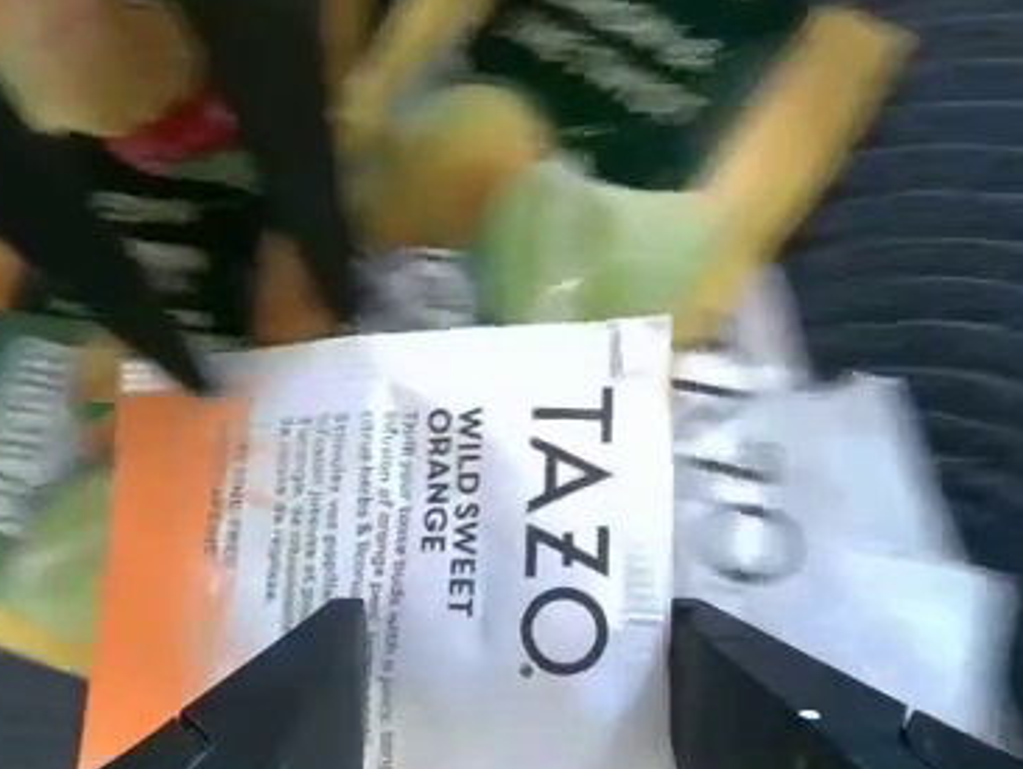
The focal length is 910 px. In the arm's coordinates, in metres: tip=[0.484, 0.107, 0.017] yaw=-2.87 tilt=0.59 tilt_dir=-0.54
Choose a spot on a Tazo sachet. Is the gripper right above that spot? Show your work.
Tazo sachet: at (507, 599)
Where the gripper would land: (533, 652)
Gap right in the picture: about -0.003 m
Gap up in the picture: about 0.006 m
Picture right, in the arm's axes = (cos(yaw), sin(yaw)) = (cos(-2.87), sin(-2.87)) = (-0.963, -0.268)
Picture up, in the arm's axes = (-sin(yaw), cos(yaw)) = (0.268, -0.963)
Move = gap right * picture right + gap up * picture up = -0.003 * (-0.963, -0.268) + 0.006 * (0.268, -0.963) = (0.004, -0.005) m
Goal = tip + move = (0.484, 0.107) + (0.004, -0.005) = (0.488, 0.102) m
Distance to move = sqrt(0.004^2 + (-0.005)^2) = 0.006 m
Lined up (within 0.02 m)? 0.006 < 0.02, so yes
